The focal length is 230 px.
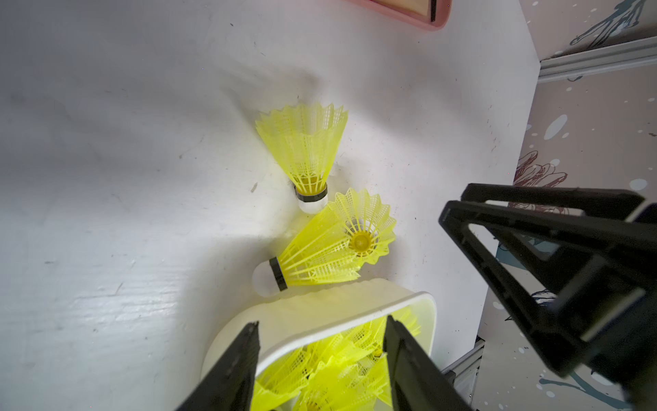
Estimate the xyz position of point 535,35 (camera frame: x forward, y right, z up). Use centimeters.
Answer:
(51.7, 47.4, 35.0)

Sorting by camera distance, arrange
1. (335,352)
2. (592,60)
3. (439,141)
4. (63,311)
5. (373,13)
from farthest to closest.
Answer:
(592,60)
(439,141)
(373,13)
(335,352)
(63,311)

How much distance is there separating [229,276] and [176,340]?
0.162 feet

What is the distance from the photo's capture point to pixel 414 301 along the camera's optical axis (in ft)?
0.72

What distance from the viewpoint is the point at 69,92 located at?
10.9cm

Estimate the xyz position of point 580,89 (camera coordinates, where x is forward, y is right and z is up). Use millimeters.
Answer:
(576, 642, 263)

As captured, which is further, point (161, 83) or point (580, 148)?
point (580, 148)

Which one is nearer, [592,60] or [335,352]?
[335,352]

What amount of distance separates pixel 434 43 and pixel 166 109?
0.994 ft

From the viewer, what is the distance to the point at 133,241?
5.24 inches

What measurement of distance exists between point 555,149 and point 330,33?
722 millimetres

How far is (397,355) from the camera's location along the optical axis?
0.08 meters

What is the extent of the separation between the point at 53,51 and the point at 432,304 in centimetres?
32.5

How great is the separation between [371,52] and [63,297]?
0.904 feet

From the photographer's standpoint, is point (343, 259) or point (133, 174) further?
point (343, 259)

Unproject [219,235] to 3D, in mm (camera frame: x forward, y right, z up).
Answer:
(162, -75, -23)

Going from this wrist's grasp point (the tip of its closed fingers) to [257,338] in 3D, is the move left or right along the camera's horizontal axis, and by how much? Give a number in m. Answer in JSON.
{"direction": "left", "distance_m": 0.027}

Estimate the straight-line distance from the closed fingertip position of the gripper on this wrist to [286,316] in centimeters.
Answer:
8.3

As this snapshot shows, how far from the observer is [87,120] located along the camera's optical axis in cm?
11.4

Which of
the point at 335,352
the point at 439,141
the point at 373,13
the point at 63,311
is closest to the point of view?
the point at 63,311

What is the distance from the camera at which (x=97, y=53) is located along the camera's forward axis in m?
0.11

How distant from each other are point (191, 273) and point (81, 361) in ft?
0.21

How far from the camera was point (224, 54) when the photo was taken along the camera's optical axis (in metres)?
0.15

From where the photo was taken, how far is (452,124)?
0.34 m

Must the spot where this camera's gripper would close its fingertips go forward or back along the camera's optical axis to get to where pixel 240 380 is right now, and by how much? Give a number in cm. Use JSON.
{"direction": "back", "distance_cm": 2.1}

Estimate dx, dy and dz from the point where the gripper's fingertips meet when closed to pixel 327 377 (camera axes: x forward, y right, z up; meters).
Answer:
(0.097, 0.002, -0.088)

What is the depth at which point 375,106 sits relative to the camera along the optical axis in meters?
0.24
